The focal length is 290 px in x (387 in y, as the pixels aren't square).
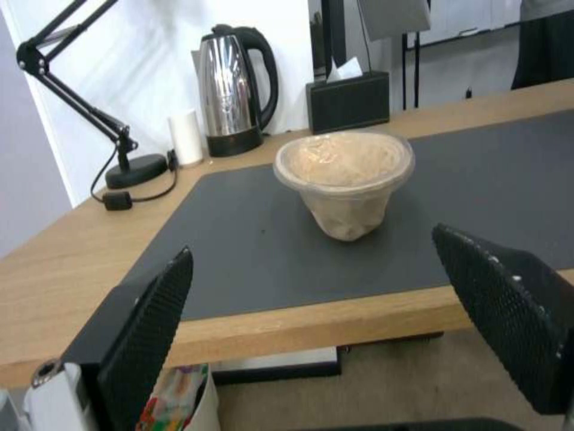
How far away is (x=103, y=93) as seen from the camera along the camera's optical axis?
86.6cm

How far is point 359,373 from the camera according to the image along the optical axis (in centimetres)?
121.9

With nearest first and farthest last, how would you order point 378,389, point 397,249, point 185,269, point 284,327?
point 185,269 < point 284,327 < point 397,249 < point 378,389

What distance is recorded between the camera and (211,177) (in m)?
0.617

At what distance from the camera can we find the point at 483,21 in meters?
2.348

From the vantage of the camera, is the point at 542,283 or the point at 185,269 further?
the point at 185,269

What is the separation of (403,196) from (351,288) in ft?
0.592

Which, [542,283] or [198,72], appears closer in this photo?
[542,283]

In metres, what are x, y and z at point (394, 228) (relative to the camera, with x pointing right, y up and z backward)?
(0.120, -0.010, -0.330)

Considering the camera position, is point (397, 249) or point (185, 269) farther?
point (397, 249)

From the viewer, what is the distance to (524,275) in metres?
0.080

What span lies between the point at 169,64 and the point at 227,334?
0.776 m

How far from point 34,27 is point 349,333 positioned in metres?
1.072

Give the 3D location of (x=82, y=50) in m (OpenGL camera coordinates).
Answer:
(-0.594, 0.359, -0.830)

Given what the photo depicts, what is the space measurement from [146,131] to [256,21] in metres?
0.418

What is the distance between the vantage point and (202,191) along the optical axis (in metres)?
0.553

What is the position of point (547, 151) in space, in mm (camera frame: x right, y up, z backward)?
(395, 75, -445)

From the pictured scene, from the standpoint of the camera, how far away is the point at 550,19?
1062 millimetres

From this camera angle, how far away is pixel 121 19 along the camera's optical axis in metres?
0.803

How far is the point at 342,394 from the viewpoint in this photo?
115.7 cm

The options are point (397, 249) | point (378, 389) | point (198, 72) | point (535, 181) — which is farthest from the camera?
point (378, 389)

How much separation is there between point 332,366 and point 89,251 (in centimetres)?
104.7

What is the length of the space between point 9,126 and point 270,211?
85.8 centimetres
